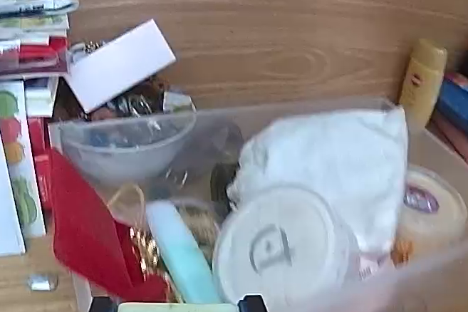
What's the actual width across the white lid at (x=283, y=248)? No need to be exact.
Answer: 6 centimetres
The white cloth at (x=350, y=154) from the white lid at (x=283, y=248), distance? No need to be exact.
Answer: 8 centimetres
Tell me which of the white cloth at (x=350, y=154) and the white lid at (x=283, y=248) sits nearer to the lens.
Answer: the white lid
